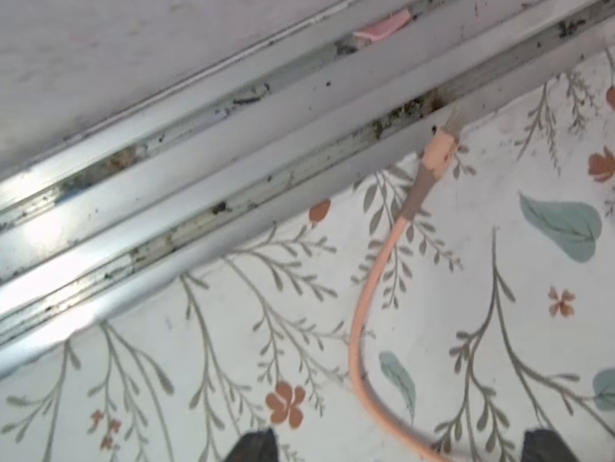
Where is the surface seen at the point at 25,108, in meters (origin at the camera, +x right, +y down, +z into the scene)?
(-0.095, -0.042, 0.205)

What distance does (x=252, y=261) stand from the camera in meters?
0.190

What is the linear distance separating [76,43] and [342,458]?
153 mm

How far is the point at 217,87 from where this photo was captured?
20.7cm

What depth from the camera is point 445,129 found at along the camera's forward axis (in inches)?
7.00

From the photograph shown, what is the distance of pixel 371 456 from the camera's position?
189mm

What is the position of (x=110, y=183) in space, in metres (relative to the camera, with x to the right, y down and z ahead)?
(-0.068, -0.018, 0.207)

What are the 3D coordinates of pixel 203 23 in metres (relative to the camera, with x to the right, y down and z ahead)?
(-0.036, -0.071, 0.195)

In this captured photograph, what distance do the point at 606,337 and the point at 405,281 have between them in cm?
7.4

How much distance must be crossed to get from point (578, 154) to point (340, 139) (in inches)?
3.39

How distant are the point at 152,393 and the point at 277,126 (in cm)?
9.3

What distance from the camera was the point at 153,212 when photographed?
200mm

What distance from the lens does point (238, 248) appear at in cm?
19.1

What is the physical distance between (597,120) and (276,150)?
117 millimetres

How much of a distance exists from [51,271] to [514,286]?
15.8 cm

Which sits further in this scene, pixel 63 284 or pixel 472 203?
pixel 63 284

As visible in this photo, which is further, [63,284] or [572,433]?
[63,284]

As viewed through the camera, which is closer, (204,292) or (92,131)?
(204,292)

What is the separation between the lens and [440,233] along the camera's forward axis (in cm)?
18.2

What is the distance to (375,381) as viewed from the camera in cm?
18.8

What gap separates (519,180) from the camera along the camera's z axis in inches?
7.00
